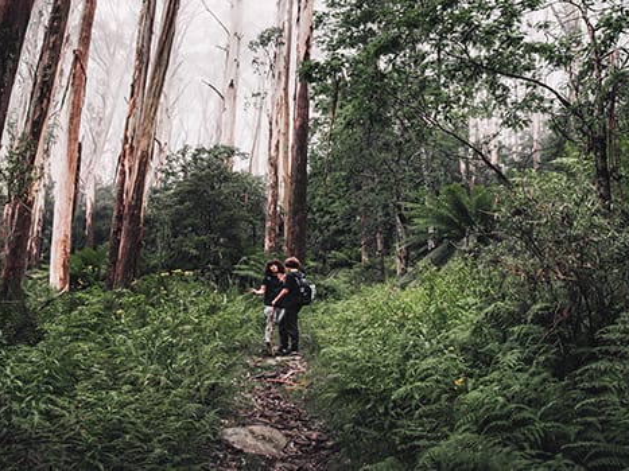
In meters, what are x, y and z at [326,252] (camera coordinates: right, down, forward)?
(0.45, 0.61, 17.93)

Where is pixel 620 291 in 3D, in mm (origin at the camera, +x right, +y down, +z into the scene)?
(2288, 418, 3639)

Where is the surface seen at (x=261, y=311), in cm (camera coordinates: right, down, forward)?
(-99, 144, 937)

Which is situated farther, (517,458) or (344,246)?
(344,246)

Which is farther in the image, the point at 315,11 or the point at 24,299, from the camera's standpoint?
the point at 315,11

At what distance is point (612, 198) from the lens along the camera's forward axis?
5.01m

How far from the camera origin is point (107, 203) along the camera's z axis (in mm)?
23522

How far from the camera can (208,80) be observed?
44207 mm

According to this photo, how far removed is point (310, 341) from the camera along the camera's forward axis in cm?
762

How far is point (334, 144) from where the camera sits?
14662mm

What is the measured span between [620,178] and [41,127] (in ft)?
22.1

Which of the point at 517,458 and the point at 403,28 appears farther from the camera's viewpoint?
the point at 403,28

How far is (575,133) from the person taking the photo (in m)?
5.41

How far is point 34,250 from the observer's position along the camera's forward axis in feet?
53.8

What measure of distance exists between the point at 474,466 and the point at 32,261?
16.7 meters

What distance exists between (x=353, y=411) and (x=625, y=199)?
4083mm

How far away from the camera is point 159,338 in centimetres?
515

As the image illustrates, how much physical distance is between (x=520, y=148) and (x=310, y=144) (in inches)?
655

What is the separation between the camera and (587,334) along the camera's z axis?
11.9 ft

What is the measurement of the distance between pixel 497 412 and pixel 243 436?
188 centimetres

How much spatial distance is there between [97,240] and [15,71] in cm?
1898

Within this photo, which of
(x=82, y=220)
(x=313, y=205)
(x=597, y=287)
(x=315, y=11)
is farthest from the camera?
(x=82, y=220)

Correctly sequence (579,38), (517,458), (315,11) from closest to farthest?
(517,458)
(579,38)
(315,11)
